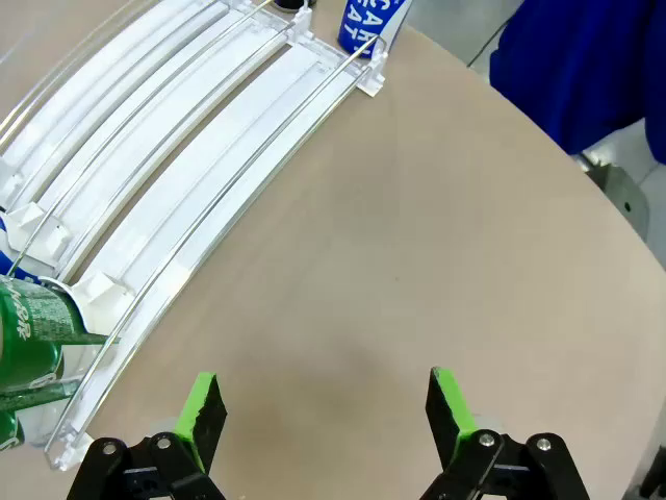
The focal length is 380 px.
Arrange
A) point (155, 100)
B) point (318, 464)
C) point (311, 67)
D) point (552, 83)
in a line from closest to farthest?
point (318, 464) < point (155, 100) < point (311, 67) < point (552, 83)

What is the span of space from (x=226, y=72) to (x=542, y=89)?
534 millimetres

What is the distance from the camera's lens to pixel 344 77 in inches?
11.42

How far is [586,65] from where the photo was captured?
42.9 centimetres

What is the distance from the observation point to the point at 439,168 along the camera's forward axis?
0.957ft

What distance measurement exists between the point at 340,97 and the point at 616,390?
1.237 ft

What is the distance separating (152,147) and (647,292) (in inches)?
19.78

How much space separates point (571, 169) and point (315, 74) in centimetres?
26.4

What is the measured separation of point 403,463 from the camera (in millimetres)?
242

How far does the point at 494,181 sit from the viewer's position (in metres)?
0.30

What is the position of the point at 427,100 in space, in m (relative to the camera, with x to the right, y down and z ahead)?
(0.082, -0.139, 0.304)

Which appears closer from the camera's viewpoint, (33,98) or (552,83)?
(33,98)

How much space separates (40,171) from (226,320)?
0.648 feet

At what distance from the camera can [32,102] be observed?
0.24 meters

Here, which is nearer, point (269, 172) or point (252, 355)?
point (252, 355)

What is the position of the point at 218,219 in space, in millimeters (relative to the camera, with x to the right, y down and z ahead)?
(-79, -28, 250)

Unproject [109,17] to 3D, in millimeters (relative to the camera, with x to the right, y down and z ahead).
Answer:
(-223, -241, 273)

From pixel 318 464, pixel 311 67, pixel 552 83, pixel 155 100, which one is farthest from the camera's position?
pixel 552 83

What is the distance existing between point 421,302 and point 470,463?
188mm

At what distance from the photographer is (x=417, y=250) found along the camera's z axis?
274 mm

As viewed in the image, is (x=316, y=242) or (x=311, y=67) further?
(x=311, y=67)

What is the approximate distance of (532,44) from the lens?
491 millimetres

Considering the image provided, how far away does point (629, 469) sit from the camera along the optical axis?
27.2cm
